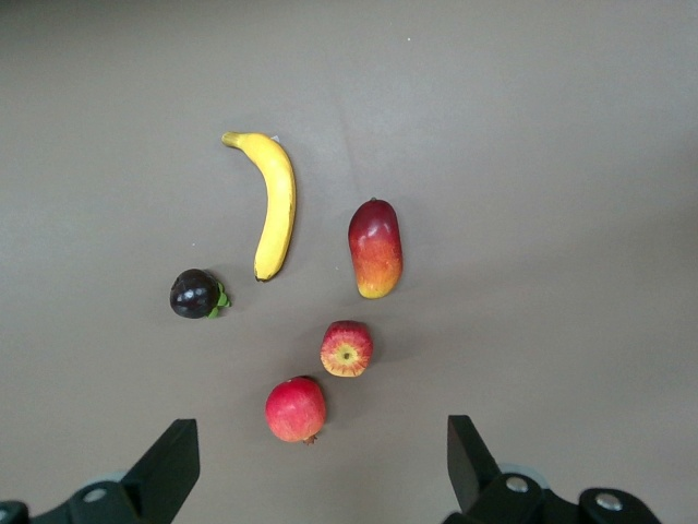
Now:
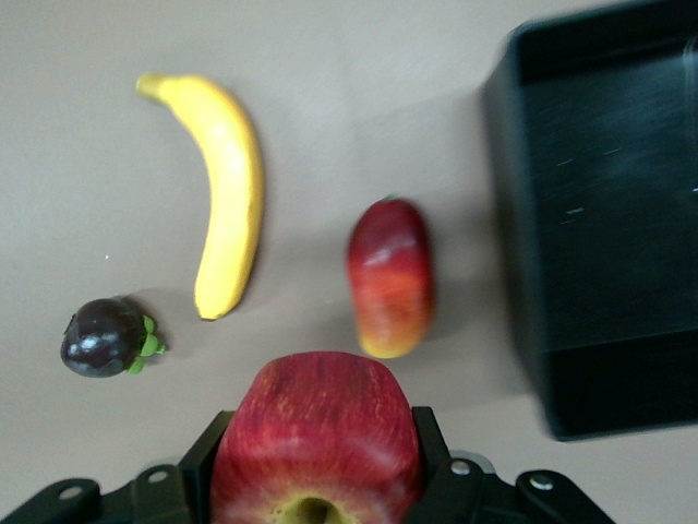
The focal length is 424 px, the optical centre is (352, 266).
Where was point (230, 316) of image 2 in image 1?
[273, 279]
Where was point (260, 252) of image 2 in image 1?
[293, 238]
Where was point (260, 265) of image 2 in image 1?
[293, 246]
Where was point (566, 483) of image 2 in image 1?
on the gripper
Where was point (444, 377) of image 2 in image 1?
[412, 317]
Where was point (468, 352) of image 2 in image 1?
[427, 299]
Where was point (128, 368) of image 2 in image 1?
[208, 314]
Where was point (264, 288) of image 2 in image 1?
[295, 261]
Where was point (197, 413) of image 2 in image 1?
[249, 350]
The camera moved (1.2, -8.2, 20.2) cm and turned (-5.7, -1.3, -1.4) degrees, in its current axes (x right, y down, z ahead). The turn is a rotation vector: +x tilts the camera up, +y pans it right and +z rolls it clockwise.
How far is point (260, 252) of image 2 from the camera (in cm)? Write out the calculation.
In image 1: (293, 238)
Lens distortion: small
Corrected for the turn = (293, 238) rotated by (5.7, 1.3, 1.4) degrees = (303, 194)
Disparity in y = 194 − 252 = -58 px
Pixels from centre = 194 − 266 = -72 px
Depth = (focal length × move down − pixels from centre × move ahead) ÷ disparity = (424 × (-8.2) − (-72) × 20.2) ÷ (-58) = (-3476.8 − (-1454.4)) ÷ (-58) = -2022.4 ÷ (-58) = 34.9 cm
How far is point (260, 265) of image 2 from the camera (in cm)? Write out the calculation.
In image 1: (293, 246)
Lens distortion: small
Corrected for the turn = (293, 246) rotated by (5.7, 1.3, 1.4) degrees = (303, 202)
Disparity in y = 202 − 265 = -63 px
Pixels from centre = 202 − 266 = -64 px
Depth = (focal length × move down − pixels from centre × move ahead) ÷ disparity = (424 × (-8.2) − (-64) × 20.2) ÷ (-63) = (-3476.8 − (-1292.8)) ÷ (-63) = -2184 ÷ (-63) = 34.7 cm
